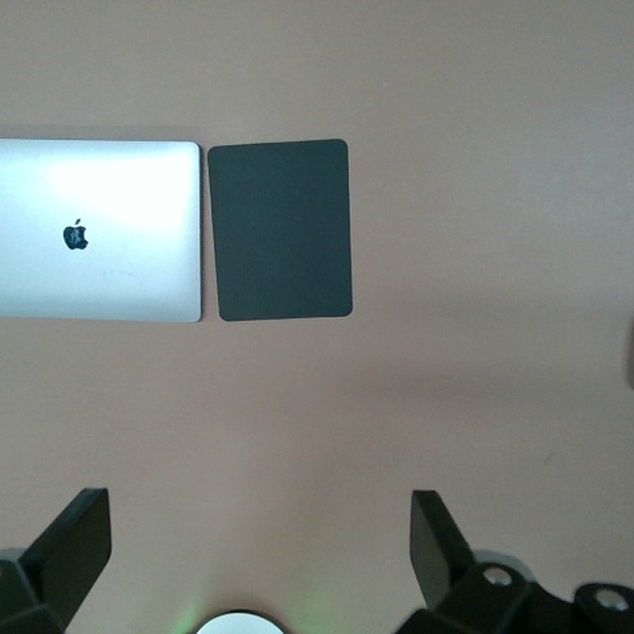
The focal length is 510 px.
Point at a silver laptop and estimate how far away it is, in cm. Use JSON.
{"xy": [81, 230], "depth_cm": 61.0}
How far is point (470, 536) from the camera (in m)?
0.676
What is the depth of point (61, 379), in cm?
64.9
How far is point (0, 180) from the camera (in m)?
0.602
